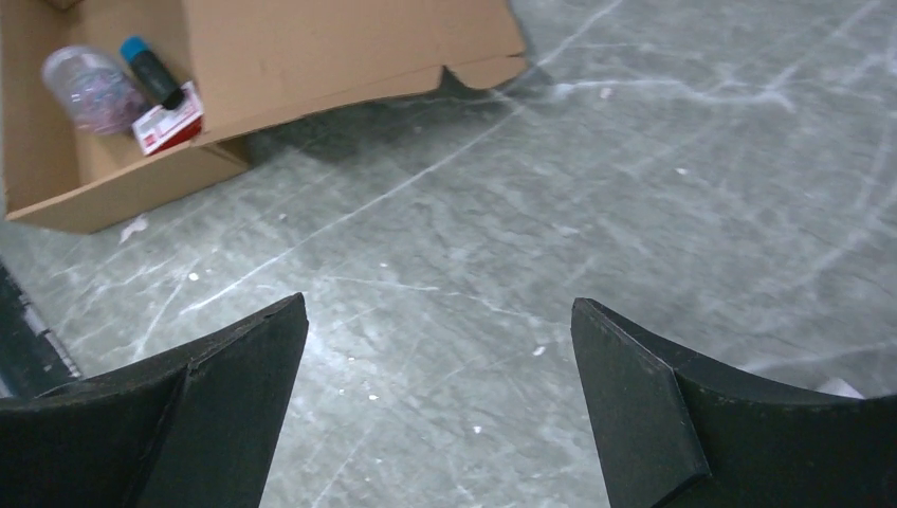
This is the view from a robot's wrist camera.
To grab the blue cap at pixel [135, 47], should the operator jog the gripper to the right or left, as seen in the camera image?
Left.
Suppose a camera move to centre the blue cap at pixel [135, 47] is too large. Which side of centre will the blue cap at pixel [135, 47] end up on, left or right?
Right.
